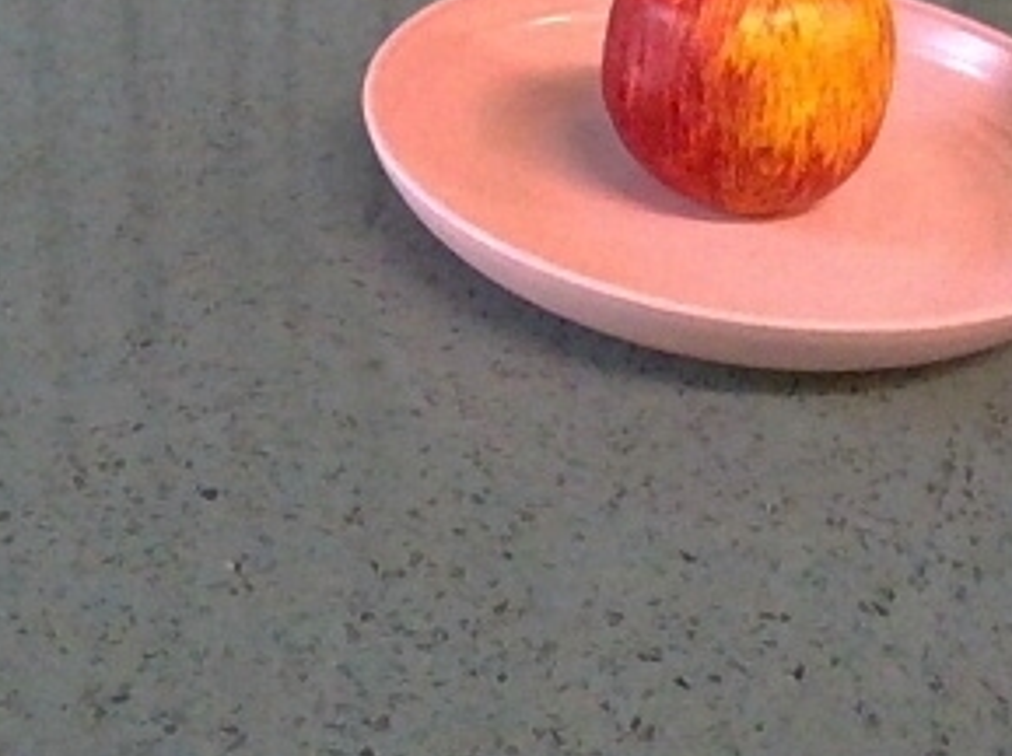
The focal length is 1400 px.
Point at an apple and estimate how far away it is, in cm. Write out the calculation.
Pixel: (751, 68)
Edge pixels: (604, 70), (894, 70)
Apparent size = 894 - 604 = 290 px
Real size ≈ 6.9 cm
Depth = focal length · real size / apparent size = 1400 · 6.9 / 290 = 33.3 cm
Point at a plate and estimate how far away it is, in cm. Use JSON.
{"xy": [481, 138], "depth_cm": 37.9}
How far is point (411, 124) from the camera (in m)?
0.360
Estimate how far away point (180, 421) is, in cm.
28.7
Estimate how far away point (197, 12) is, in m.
0.475
